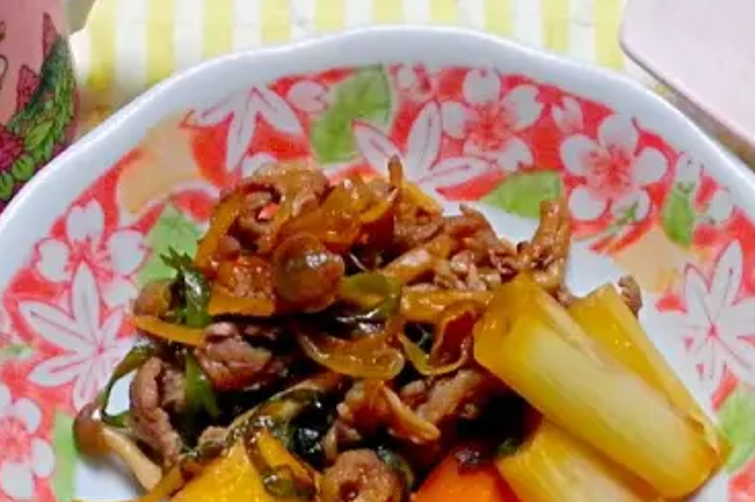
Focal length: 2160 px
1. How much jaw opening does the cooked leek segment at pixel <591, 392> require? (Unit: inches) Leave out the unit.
0.6
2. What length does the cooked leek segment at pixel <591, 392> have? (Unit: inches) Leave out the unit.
2.1
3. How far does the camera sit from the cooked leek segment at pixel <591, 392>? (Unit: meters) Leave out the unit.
0.415
